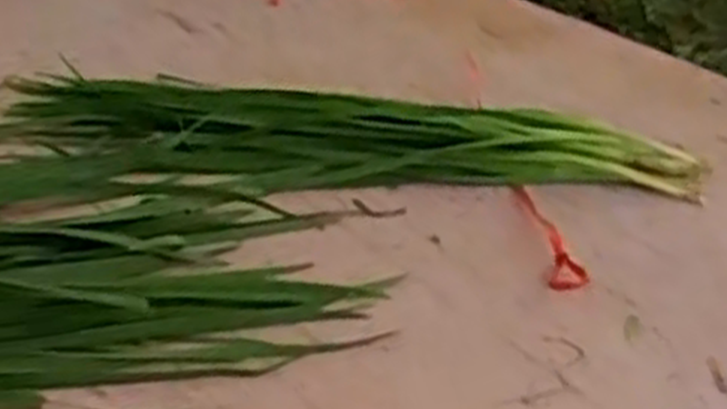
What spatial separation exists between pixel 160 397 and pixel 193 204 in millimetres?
164

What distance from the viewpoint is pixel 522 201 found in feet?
2.15

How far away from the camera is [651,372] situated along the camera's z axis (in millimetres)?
531

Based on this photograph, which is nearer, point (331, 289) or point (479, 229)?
point (331, 289)

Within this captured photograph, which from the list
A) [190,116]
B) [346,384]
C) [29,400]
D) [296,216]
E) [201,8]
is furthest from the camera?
[201,8]

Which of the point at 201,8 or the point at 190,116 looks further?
the point at 201,8

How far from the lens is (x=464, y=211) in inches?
25.37

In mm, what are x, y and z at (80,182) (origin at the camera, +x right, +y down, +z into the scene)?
(-153, -12, 566)

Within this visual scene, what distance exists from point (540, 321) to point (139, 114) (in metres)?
0.29

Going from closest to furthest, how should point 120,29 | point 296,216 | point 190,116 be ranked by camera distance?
1. point 296,216
2. point 190,116
3. point 120,29

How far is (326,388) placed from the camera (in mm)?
485

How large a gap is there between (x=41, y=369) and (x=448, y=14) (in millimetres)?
620

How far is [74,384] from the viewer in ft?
1.49

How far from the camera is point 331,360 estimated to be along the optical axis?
1.656 ft

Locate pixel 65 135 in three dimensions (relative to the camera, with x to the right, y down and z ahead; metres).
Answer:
(-0.184, -0.043, 0.647)

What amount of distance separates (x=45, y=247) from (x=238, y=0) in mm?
481

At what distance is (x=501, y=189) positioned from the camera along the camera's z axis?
2.214 ft

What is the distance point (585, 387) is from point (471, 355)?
5.4 centimetres

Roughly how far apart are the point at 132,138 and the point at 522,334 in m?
0.27

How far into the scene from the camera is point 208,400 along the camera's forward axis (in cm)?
46.7

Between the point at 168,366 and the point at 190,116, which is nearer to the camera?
the point at 168,366

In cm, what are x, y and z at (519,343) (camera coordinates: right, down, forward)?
(7.6, 6.8, 53.2)

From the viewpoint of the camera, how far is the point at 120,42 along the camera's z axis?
0.83 metres
